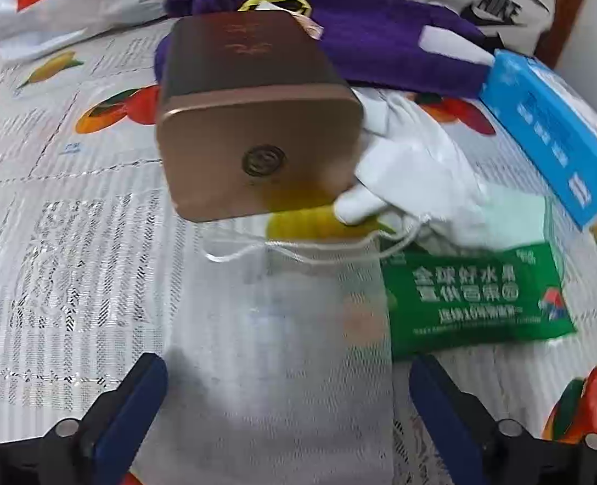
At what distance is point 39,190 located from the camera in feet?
0.52

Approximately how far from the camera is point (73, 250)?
0.14 m

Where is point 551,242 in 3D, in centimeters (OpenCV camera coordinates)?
(15.9, -0.3, 16.9)

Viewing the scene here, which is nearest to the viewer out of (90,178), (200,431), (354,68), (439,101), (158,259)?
(200,431)

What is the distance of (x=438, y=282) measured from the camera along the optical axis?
138 mm

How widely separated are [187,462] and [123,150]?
0.563 feet

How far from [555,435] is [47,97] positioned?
42.6 centimetres

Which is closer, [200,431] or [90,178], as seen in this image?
[200,431]

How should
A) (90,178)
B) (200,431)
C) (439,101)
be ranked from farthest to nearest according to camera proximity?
(439,101) → (90,178) → (200,431)

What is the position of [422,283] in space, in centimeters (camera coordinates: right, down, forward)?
(5.4, 1.7, 13.8)

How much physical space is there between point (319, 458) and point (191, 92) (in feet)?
0.46

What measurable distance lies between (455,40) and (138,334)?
36.9cm

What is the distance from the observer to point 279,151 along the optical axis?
13.2 cm

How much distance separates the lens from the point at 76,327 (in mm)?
116

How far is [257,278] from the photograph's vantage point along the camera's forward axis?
0.14 m

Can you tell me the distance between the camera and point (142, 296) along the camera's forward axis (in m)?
0.13

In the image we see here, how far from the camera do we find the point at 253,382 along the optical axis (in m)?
0.11

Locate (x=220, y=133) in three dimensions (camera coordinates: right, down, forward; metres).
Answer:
(-0.028, -0.041, 0.118)

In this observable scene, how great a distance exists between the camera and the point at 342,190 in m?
0.16

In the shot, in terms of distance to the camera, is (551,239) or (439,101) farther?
(439,101)

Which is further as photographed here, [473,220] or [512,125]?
[512,125]

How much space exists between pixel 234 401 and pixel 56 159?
0.19m

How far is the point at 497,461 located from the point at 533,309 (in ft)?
0.34
